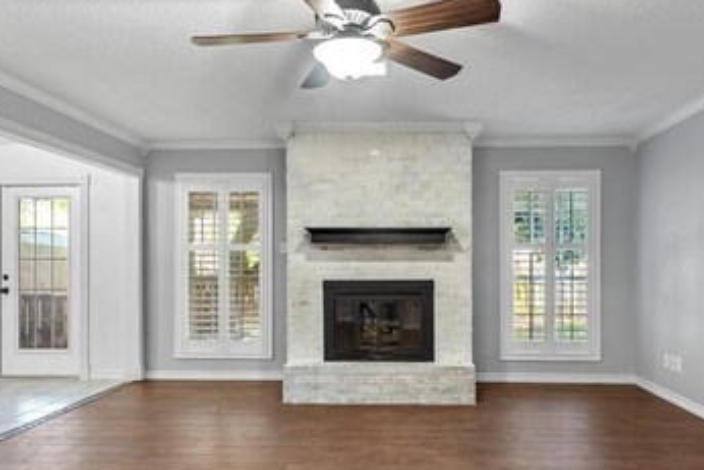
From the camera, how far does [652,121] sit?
564 cm

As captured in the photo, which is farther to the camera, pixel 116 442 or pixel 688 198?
pixel 688 198

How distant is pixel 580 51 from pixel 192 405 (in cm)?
414

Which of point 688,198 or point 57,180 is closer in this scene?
point 688,198

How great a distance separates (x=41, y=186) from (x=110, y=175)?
80cm

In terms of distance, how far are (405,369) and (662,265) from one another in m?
2.59

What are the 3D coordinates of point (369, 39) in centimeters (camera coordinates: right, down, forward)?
(8, -87, 284)

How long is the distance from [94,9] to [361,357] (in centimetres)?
357

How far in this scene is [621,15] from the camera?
10.9ft

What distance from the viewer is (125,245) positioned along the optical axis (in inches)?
264

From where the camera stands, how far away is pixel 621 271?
627 centimetres

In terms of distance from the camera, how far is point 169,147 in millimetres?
6780

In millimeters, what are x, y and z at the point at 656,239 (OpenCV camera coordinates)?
(2916, 49, 5741)

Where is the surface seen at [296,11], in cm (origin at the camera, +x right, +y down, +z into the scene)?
(-28, -114, 329)

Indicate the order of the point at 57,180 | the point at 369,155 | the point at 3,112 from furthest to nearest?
the point at 57,180 → the point at 369,155 → the point at 3,112

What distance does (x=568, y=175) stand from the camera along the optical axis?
6.40 meters

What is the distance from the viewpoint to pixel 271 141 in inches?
258

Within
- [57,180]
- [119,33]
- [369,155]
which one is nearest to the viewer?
[119,33]

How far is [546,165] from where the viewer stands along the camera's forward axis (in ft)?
21.1

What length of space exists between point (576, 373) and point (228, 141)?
4415 millimetres

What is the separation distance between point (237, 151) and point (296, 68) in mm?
2622

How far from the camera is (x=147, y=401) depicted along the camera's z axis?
5488mm
